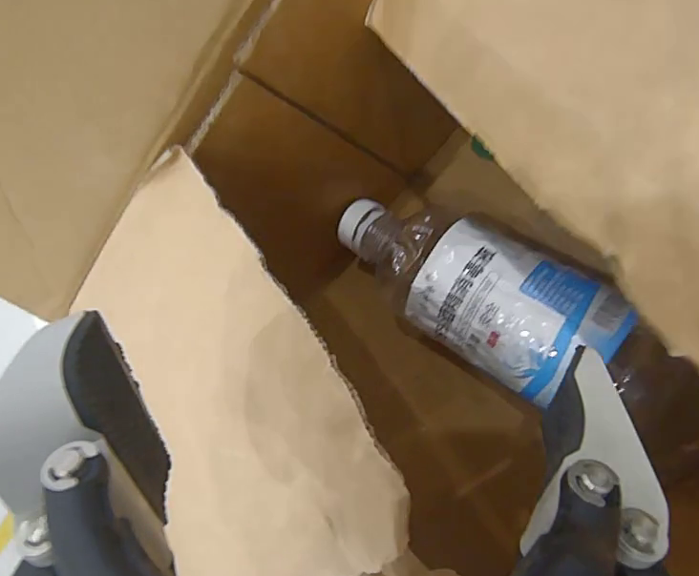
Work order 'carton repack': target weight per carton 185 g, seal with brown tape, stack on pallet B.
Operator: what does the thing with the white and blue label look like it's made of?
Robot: Clear plastic
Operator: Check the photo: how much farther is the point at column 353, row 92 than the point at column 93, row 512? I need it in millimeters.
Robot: 144
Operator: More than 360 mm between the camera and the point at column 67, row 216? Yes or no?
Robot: No.
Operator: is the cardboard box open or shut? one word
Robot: Open
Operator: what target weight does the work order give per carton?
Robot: 185 g
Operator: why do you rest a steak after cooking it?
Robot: Resting lets the juices redistribute so less runs out when you cut it.
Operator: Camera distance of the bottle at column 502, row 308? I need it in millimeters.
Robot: 202
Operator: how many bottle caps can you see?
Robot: There is one bottle cap in view.
